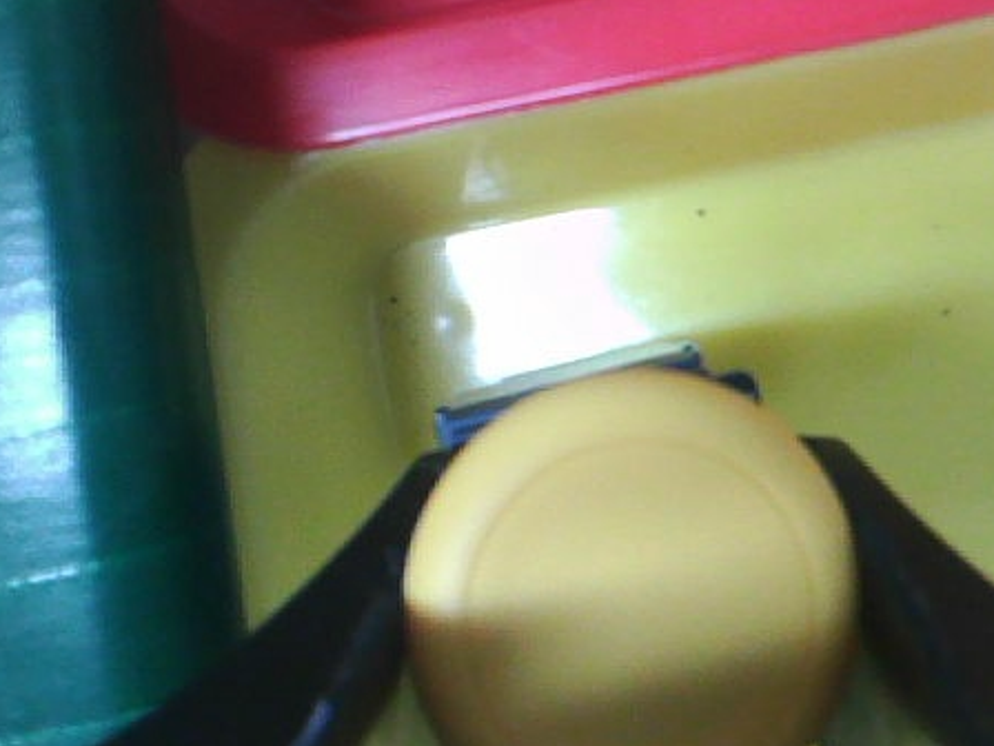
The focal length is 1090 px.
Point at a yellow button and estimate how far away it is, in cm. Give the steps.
Location: (631, 565)
Edge pixels: (407, 580), (853, 580)
Size in the image = 853 - 407 = 446 px
True size ≈ 3.5 cm
Distance = focal length · true size / size in the image = 1090 · 3.5 / 446 = 8.6 cm
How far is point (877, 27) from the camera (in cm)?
14.4
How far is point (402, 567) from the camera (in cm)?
8.9
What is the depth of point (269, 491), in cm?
14.2
